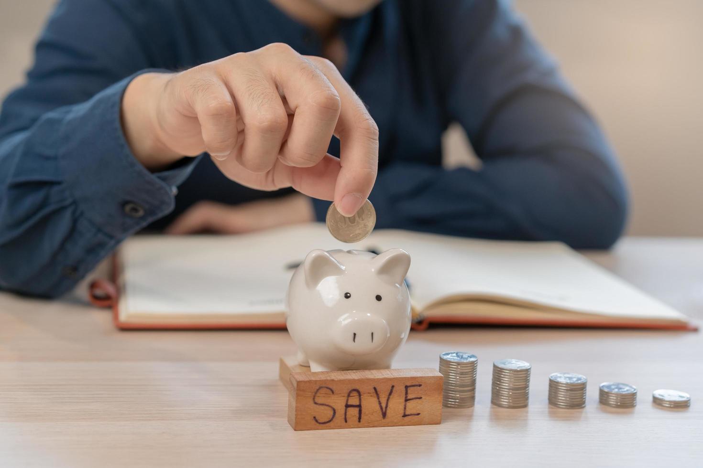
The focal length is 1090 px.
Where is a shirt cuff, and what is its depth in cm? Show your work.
Pixel: (113, 168)
Endpoints: (79, 104), (144, 226)
Size in the image = √((144 − 79)² + (226 − 104)²) = 138 px
Physical size ≈ 7.6 cm
Depth = focal length × physical size / size in the image = 1090 × 7.6 / 138 = 60.0 cm
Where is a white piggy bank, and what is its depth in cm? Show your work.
Pixel: (349, 309)
Endpoints: (299, 355), (408, 255)
Size in the image = √((408 − 299)² + (355 − 255)²) = 148 px
Physical size ≈ 6.5 cm
Depth = focal length × physical size / size in the image = 1090 × 6.5 / 148 = 47.9 cm
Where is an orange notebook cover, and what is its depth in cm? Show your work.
Pixel: (432, 282)
Endpoints: (94, 282), (685, 316)
Size in the image = √((685 − 94)² + (316 − 282)²) = 592 px
Physical size ≈ 35.7 cm
Depth = focal length × physical size / size in the image = 1090 × 35.7 / 592 = 65.7 cm
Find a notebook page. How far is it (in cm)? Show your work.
Pixel: (518, 274)
Endpoints: (377, 239), (685, 316)
Size in the image = √((685 − 377)² + (316 − 239)²) = 317 px
Physical size ≈ 20.0 cm
Depth = focal length × physical size / size in the image = 1090 × 20.0 / 317 = 68.8 cm
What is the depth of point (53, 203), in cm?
62.7
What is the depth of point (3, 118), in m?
0.730
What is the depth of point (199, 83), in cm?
49.4
